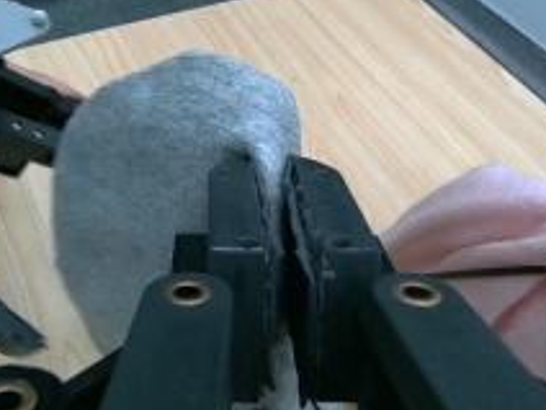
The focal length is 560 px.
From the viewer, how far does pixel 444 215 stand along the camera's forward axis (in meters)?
0.247

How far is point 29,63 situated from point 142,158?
403mm

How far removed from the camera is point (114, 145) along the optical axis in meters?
0.136

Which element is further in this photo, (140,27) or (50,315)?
(140,27)

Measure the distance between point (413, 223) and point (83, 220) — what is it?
170 mm

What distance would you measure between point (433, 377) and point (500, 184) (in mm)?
192

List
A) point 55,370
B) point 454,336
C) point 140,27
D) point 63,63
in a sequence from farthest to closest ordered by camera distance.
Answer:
point 140,27
point 63,63
point 55,370
point 454,336

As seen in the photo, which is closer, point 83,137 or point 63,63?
point 83,137

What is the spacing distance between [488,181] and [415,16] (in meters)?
0.411

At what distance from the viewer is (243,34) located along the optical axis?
536mm

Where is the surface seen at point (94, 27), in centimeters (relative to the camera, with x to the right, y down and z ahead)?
(-47.5, -47.1, 141.9)

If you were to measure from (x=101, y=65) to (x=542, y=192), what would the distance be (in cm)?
38.5

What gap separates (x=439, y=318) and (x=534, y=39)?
1.664m

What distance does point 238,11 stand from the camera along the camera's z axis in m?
0.558

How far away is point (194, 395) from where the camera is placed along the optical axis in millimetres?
53

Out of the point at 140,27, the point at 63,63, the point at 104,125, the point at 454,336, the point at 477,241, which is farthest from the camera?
the point at 140,27

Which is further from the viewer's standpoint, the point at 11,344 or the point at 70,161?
the point at 11,344

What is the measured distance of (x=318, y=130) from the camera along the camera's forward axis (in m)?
0.474

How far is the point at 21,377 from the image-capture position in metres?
0.056

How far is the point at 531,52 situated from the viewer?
5.022 feet

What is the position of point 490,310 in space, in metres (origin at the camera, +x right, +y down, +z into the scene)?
(0.086, 0.042, 0.235)

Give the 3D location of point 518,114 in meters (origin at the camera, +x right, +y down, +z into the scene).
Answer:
(0.223, -0.083, 0.528)

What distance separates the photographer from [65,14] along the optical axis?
143.3 cm
